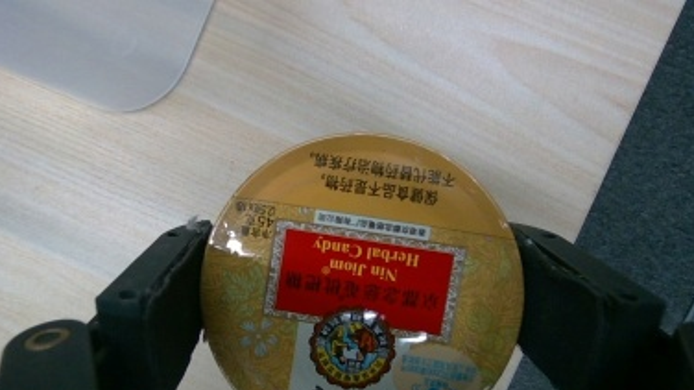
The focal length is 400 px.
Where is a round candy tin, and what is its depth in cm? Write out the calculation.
Pixel: (362, 272)
Endpoints: (203, 289), (521, 289)
Size in the image = 521 − 203 = 318 px
Physical size ≈ 6.5 cm
Distance from the camera = focal length × physical size ÷ size in the image = 400 × 6.5 ÷ 318 = 8.2 cm
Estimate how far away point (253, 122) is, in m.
0.16
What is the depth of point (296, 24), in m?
0.15
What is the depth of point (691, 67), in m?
0.69
